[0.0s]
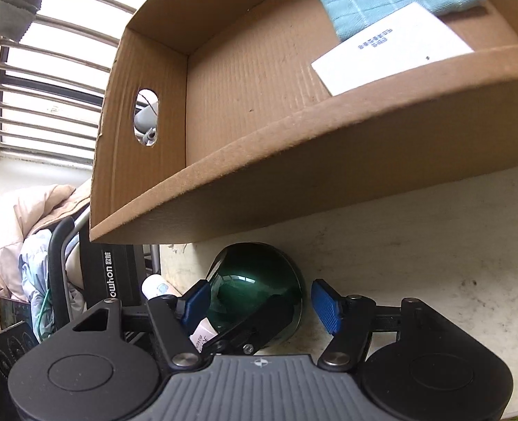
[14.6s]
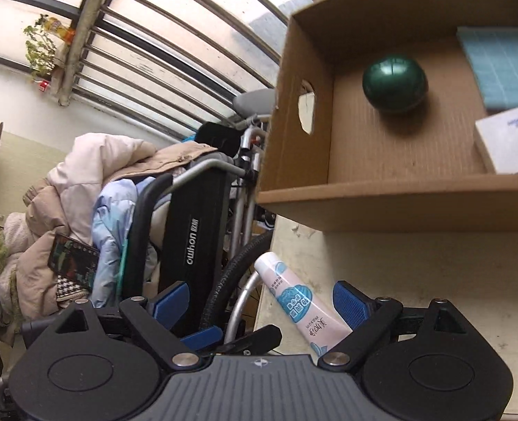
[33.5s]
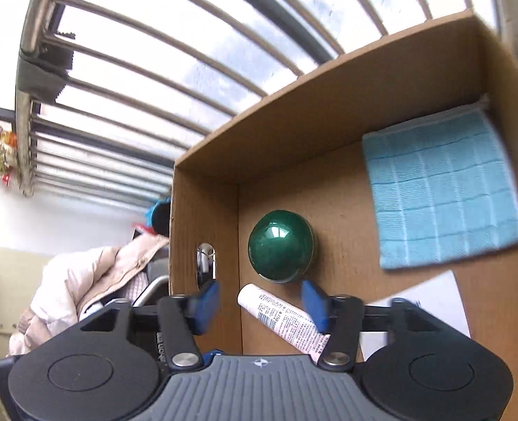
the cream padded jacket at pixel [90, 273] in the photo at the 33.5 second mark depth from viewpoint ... 518 millimetres
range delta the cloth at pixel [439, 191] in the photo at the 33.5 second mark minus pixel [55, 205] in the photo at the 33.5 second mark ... -932 millimetres
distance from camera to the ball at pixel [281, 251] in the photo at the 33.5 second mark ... 238 millimetres
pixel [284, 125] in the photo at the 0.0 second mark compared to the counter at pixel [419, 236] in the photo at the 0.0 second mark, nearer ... Pixel [284, 125] in the photo at the 0.0 second mark
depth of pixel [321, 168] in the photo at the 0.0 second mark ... 86 millimetres
